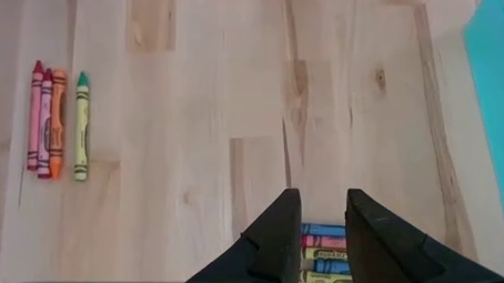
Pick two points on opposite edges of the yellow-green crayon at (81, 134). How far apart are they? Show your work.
Actual size ≈ 8.9 cm
Edge pixels: (81, 72), (81, 180)
Size in the image = 180 − 72 = 108 px
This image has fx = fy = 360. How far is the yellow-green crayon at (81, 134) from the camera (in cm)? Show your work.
Depth = focal length × actual size ÷ size in the image = 360 × 8.9 ÷ 108 = 29.7 cm
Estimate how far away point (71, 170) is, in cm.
28.3
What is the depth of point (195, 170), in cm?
28.5
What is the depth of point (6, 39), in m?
0.306
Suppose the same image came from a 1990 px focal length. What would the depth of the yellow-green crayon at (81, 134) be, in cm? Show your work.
Depth = focal length × actual size ÷ size in the image = 1990 × 8.9 ÷ 108 = 164.0 cm
